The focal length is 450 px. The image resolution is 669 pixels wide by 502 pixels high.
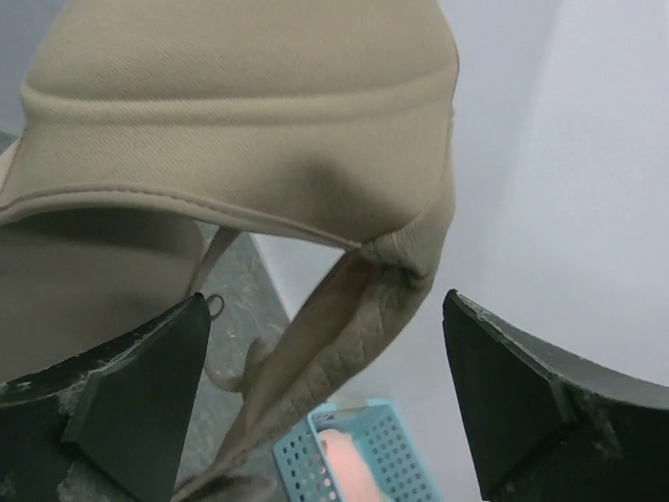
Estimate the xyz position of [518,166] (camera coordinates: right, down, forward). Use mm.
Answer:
(272, -124, 667)

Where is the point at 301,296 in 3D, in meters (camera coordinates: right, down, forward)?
(-0.061, 0.085, 0.845)

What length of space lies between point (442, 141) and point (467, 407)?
7.3 centimetres

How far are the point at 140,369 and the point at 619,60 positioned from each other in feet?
2.425

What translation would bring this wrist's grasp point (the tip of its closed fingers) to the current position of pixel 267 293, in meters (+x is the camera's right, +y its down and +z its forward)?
(-0.119, 0.060, 0.670)

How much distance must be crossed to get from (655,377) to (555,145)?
32.6cm

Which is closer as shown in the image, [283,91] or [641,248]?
[283,91]

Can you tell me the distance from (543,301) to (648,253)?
13.7 cm

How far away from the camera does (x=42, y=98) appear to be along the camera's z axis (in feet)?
0.336

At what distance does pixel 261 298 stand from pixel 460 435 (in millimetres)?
388

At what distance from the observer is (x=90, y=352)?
0.308 feet

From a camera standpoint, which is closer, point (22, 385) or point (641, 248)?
point (22, 385)

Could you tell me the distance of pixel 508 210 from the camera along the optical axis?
2.179 feet

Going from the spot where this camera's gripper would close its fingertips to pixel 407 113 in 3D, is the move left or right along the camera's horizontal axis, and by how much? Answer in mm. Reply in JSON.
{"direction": "right", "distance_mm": 22}

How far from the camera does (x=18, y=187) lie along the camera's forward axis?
0.342 feet

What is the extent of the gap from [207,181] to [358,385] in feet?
2.288

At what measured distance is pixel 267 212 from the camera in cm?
10.2

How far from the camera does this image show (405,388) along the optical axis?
27.71 inches

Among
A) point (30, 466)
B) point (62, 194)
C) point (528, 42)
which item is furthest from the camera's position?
point (528, 42)

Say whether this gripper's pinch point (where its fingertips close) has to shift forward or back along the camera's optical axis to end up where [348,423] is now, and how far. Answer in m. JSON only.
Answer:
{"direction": "forward", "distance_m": 0.511}

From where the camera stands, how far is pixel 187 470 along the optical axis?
1.571 ft

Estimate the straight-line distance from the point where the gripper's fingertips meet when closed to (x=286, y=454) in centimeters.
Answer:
48.1

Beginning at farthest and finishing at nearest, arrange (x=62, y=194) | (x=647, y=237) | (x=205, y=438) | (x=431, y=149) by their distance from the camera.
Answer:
(x=647, y=237) → (x=205, y=438) → (x=431, y=149) → (x=62, y=194)

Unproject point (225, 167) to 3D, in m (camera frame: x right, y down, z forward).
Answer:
(-0.024, -0.018, 0.099)

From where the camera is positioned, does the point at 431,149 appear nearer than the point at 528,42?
Yes

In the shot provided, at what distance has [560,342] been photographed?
0.595 m

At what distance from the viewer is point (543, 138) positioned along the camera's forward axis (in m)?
0.656
